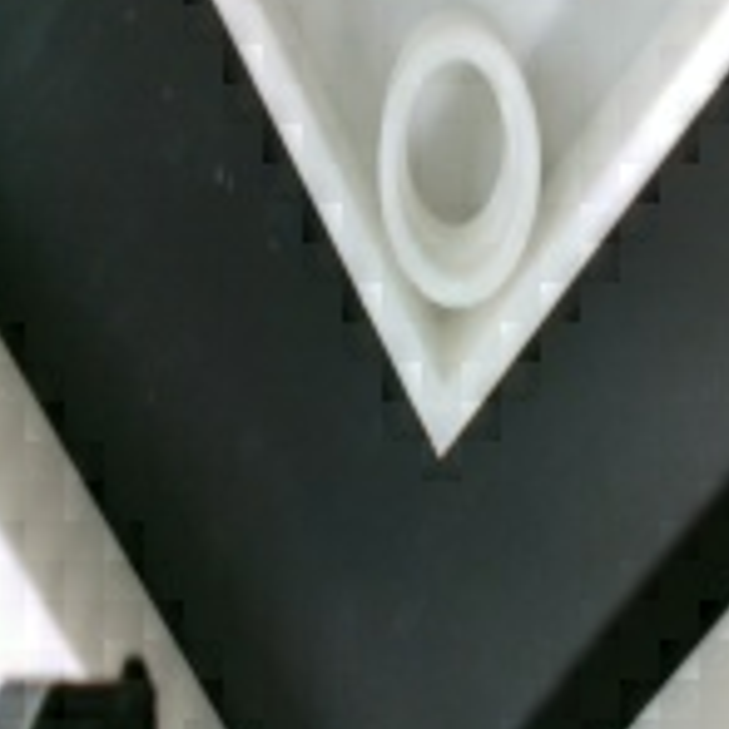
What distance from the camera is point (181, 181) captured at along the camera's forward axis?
0.187 m

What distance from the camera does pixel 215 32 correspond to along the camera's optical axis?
18.0 cm

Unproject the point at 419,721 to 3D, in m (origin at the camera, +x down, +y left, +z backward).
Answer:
(0.054, -0.015, -0.212)

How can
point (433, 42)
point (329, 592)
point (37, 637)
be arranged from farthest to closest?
1. point (329, 592)
2. point (37, 637)
3. point (433, 42)

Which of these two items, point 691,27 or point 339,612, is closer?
point 691,27

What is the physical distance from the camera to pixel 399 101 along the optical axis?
15.5cm

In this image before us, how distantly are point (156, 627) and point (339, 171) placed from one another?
84 mm

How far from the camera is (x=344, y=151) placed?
17.0cm

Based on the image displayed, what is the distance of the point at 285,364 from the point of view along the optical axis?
0.195 metres

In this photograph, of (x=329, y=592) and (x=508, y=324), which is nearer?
(x=508, y=324)

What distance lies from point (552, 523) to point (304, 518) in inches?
2.51

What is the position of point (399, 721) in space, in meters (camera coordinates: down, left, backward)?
(0.054, -0.009, -0.213)

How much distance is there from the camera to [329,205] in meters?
0.157

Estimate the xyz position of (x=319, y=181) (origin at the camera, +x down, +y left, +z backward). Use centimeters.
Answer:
(-2.1, 0.9, -15.7)

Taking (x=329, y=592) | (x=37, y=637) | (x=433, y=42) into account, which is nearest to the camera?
(x=433, y=42)

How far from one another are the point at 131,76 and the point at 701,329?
0.460 feet

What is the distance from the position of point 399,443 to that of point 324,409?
1.9 cm

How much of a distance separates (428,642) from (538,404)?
0.152 feet

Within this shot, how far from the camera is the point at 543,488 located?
7.81 inches

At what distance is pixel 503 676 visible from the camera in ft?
0.687

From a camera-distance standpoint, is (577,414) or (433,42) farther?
(577,414)

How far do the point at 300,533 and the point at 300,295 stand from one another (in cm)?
3.6

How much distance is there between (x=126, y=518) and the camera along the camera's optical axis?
8.02 inches
